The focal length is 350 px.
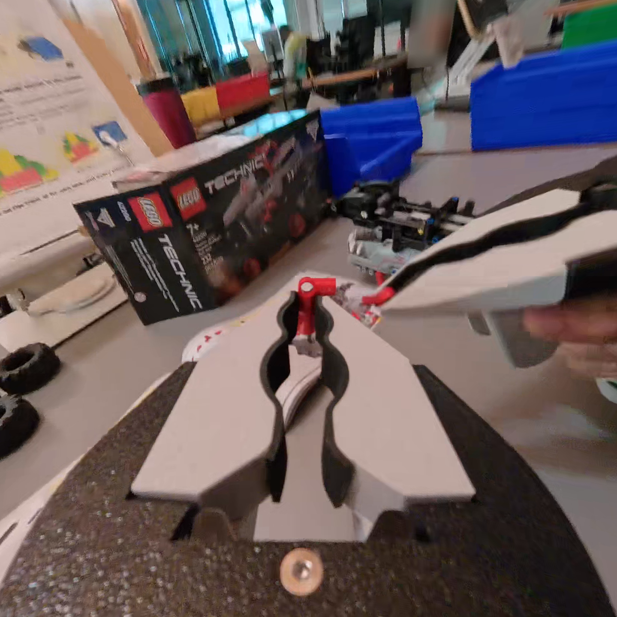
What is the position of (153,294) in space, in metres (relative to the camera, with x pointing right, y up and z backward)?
(-0.169, 0.013, -0.376)

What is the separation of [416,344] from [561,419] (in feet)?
0.353

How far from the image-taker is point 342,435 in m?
0.074

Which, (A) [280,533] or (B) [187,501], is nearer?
(B) [187,501]

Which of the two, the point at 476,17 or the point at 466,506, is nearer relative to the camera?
the point at 466,506

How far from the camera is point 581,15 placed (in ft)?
3.989

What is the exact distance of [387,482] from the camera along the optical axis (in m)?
0.064

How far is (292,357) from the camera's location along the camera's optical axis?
0.280 meters

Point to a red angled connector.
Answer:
[309, 302]

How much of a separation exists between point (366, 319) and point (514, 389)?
131 millimetres

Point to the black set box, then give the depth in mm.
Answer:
[204, 235], 361 mm

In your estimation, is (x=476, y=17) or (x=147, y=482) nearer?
(x=147, y=482)

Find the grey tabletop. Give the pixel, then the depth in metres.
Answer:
[561, 480], 0.178 metres

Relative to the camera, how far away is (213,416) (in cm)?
7.8

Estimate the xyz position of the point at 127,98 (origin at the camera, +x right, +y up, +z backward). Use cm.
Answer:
(-21.9, 25.0, -43.6)

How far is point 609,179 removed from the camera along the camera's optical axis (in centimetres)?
15.5

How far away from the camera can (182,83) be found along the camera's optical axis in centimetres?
227.7

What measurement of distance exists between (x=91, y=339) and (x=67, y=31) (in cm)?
34.5

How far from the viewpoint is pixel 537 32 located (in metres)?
4.648

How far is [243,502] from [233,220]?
35.4cm
